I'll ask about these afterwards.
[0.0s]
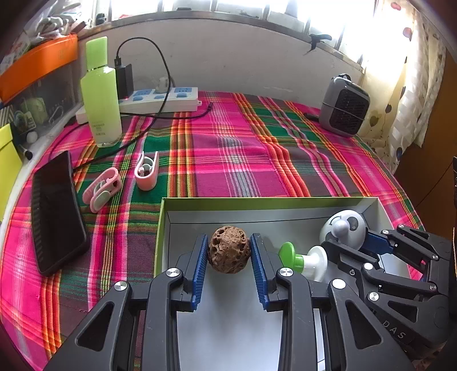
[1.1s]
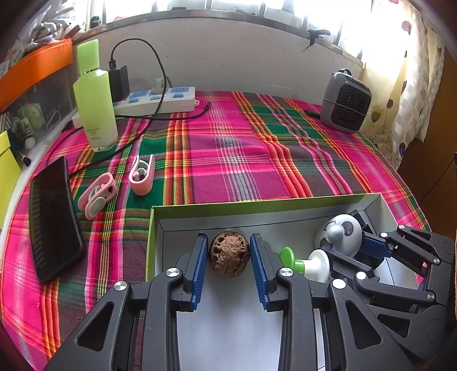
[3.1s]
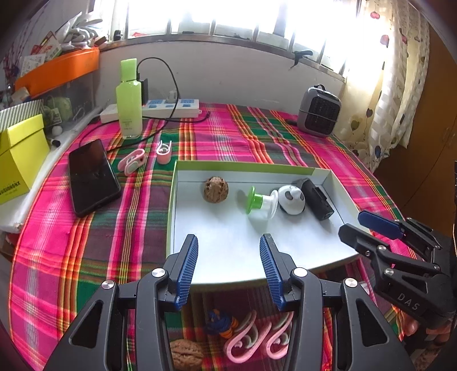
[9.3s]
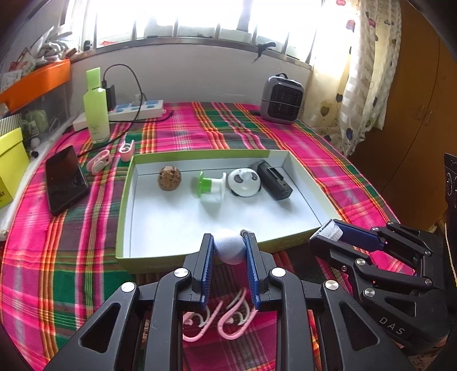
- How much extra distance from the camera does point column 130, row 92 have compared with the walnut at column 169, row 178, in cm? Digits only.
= 24.5
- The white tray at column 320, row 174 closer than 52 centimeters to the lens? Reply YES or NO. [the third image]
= YES
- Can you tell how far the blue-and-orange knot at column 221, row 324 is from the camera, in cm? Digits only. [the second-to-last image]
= 10.7
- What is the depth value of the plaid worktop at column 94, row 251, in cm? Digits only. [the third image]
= 14.0
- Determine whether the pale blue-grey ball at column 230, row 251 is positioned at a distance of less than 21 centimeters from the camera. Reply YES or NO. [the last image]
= YES
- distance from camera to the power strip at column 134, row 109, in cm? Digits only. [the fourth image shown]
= 34.6
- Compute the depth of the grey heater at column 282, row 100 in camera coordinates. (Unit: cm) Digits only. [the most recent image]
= 40.6
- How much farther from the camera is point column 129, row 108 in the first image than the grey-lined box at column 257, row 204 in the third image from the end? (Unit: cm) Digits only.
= 12.0
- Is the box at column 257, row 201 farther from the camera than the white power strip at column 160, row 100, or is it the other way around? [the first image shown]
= white power strip
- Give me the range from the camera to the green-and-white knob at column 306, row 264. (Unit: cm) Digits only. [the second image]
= 10.5
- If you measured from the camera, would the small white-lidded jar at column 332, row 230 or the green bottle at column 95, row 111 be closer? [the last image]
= small white-lidded jar
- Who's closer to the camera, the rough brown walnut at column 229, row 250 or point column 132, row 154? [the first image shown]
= rough brown walnut at column 229, row 250
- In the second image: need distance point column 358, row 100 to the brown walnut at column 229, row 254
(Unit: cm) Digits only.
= 39.1
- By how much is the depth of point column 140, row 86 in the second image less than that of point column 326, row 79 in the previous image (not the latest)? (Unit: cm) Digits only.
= 15.5
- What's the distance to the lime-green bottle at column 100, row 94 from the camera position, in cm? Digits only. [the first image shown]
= 14.4
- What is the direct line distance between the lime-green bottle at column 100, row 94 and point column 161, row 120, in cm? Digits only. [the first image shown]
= 11.5
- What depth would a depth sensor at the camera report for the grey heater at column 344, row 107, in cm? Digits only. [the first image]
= 27.9
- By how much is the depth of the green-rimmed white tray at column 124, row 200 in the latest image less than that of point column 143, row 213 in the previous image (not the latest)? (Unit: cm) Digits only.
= 3.1
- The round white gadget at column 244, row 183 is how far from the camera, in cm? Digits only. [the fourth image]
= 22.4
